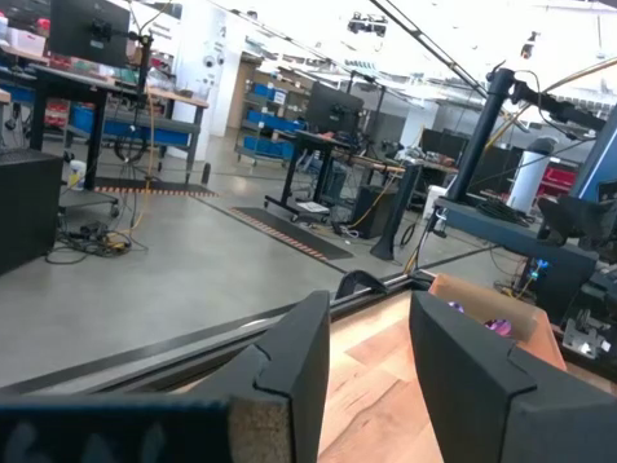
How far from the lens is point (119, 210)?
12.016 feet

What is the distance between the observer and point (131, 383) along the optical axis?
0.363 m

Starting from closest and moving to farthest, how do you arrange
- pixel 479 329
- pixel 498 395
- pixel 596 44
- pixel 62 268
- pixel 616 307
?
pixel 498 395
pixel 479 329
pixel 616 307
pixel 62 268
pixel 596 44

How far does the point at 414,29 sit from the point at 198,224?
4.060 meters

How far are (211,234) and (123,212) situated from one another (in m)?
0.767

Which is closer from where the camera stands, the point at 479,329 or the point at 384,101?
the point at 479,329

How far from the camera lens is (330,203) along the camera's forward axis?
5418 millimetres

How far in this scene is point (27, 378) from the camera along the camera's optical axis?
63.74 inches

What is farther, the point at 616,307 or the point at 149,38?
the point at 149,38

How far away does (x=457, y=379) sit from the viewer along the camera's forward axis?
7.3cm

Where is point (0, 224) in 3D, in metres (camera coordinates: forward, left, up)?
(2.148, 1.519, 0.035)

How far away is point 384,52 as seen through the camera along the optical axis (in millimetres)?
6065

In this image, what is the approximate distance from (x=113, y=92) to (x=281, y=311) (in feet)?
6.878

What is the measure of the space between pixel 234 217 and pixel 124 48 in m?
1.877

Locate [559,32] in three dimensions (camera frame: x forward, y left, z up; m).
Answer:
(4.942, -3.082, 2.440)

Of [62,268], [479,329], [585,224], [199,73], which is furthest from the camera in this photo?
[199,73]

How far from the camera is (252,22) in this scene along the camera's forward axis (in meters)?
6.336

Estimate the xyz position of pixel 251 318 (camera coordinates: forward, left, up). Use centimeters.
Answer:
(249.9, 33.2, -51.7)

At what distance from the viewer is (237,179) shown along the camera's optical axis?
6.141 m

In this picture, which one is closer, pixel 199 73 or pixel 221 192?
pixel 221 192

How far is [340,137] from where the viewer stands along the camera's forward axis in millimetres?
4922

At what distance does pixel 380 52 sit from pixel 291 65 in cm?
137.1

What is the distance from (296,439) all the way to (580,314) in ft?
2.824
